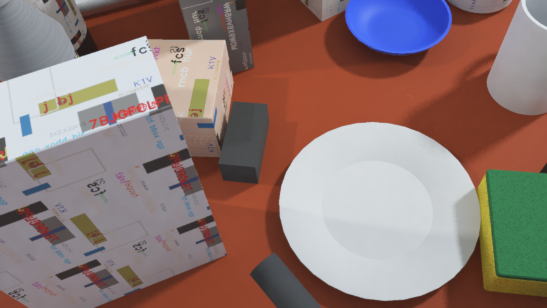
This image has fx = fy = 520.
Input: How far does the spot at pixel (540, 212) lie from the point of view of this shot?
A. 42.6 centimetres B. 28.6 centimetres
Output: A
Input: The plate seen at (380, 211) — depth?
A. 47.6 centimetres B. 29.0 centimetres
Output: A
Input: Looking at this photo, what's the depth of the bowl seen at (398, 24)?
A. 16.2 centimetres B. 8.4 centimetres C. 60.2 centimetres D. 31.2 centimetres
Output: C
